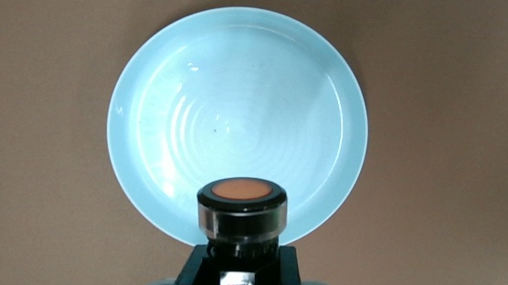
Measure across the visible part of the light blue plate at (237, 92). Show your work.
Physical span ≈ 18.3 cm
Opposite edges: (108, 127), (366, 124)
Apparent span = √((366 - 108)² + (127 - 124)²) = 258 px
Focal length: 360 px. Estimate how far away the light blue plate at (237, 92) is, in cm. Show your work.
Distance = focal length · physical span / apparent span = 360 · 18.3 / 258 = 25.5 cm
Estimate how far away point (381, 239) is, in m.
0.314
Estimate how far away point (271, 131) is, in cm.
26.8
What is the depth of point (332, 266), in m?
0.319
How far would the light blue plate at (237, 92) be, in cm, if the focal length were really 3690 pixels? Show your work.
Distance = focal length · physical span / apparent span = 3690 · 18.3 / 258 = 261.7 cm
